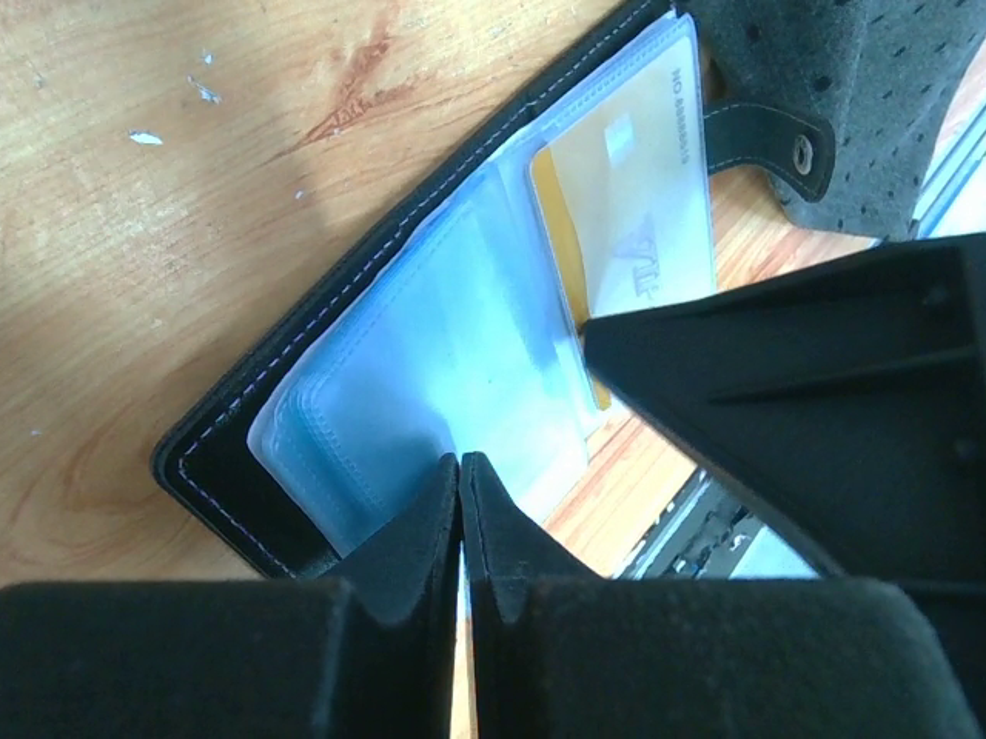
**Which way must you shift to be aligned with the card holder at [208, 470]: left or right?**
Left, I think.

